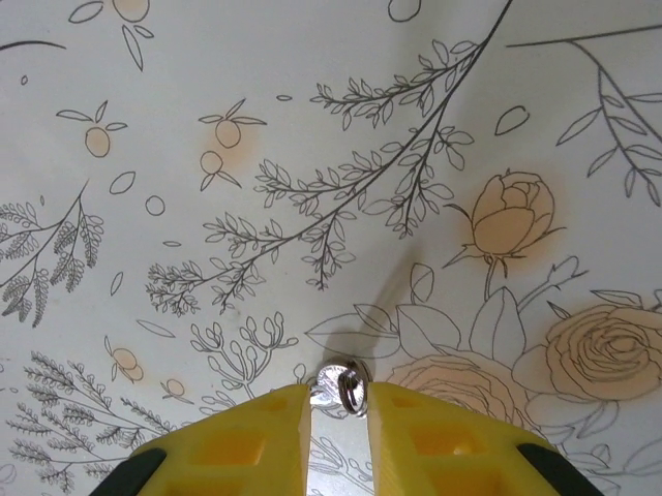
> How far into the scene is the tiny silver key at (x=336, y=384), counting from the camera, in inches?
4.5 in
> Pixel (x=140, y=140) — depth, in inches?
4.1 in
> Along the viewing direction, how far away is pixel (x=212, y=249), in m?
0.111 m
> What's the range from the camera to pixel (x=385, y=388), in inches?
3.3 in
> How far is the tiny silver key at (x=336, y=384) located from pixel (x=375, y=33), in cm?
8.9 cm
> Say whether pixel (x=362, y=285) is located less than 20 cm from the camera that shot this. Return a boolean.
true
